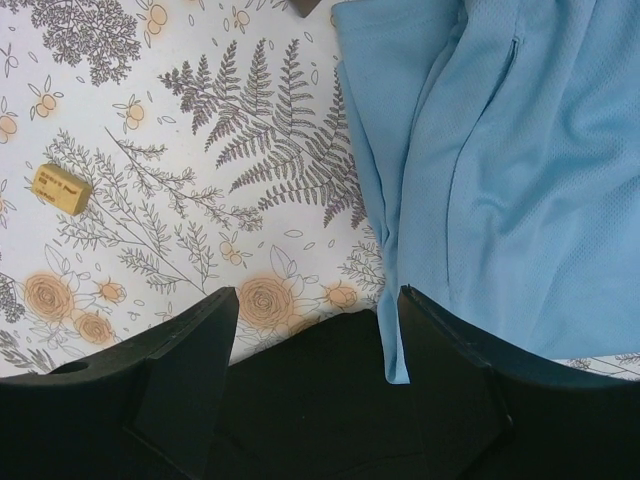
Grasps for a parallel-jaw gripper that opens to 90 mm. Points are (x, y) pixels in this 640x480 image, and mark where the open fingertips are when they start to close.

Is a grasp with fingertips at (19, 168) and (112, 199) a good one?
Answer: Yes

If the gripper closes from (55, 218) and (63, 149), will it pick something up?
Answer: Yes

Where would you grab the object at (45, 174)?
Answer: [[56, 214], [76, 160]]

